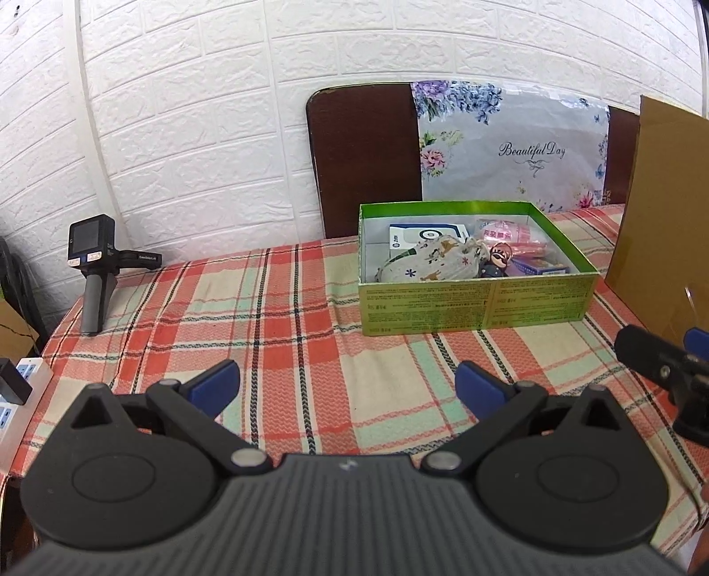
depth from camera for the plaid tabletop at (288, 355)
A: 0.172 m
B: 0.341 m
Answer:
B: 0.341 m
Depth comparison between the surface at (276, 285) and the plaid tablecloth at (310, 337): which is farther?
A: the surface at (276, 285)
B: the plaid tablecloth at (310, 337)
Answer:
A: the surface at (276, 285)
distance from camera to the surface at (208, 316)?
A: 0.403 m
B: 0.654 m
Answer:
A: 0.403 m
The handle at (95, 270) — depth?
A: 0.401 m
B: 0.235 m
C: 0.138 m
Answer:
A: 0.401 m
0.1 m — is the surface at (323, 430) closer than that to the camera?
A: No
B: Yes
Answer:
A: No
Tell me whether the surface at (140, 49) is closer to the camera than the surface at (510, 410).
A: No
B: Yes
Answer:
A: No
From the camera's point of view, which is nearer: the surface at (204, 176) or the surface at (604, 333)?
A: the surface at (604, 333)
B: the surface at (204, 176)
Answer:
A: the surface at (604, 333)
